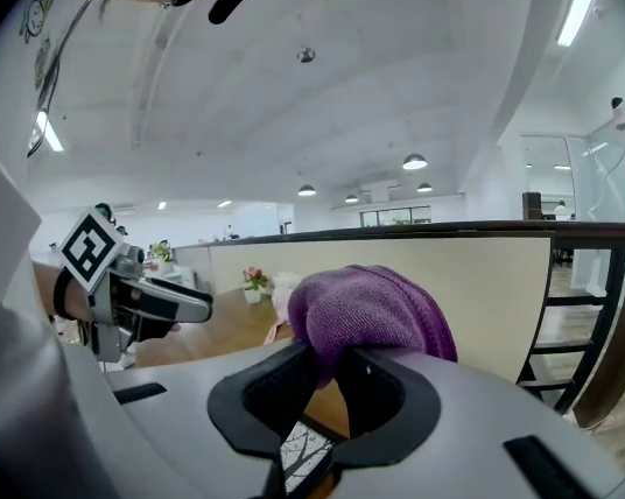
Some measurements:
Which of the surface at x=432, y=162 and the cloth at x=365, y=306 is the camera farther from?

The surface at x=432, y=162.

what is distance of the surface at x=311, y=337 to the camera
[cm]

9.1cm.

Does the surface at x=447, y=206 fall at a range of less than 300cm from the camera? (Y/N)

N.

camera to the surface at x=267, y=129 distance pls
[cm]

346.5cm.

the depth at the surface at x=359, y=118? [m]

3.188m.

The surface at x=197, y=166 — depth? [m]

3.818m.

